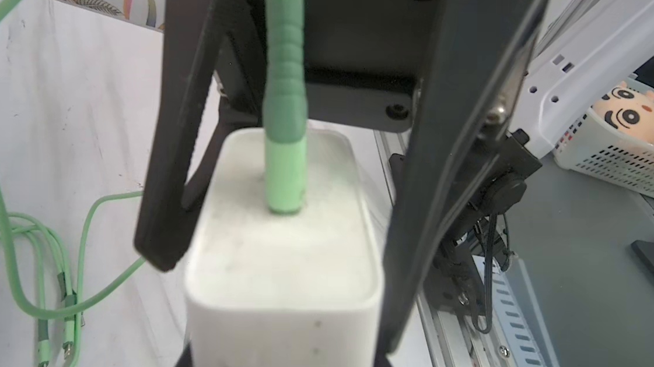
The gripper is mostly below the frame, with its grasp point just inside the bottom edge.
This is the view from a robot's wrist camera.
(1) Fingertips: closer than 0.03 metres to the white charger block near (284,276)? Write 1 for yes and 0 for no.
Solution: 0
